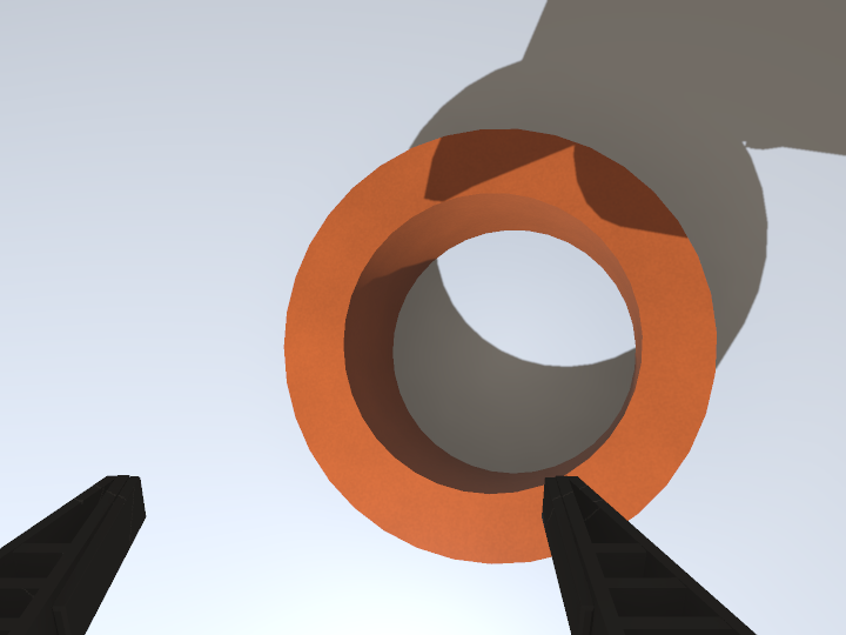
Operator: How far is it from the fingertips to the roll of tape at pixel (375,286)?
[A] 7.6 centimeters
[B] 10.7 centimeters
Robot: [B] 10.7 centimeters
Operator: Is the spot at pixel (765,172) to the gripper's left or to its right?
[A] left
[B] right
Robot: [B] right
Operator: Can you see if the spot at pixel (504,620) is left of the fingertips?
[A] Yes
[B] No
Robot: [B] No
